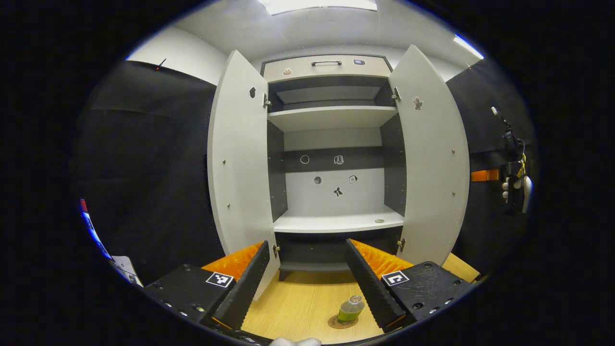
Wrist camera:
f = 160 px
**For this image, determine the depth of the point at (286, 263).**
502 mm

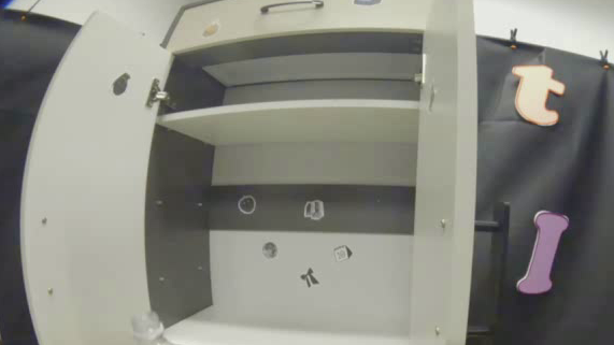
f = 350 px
**For this image, determine the depth of the point at (204, 84).**
764 mm

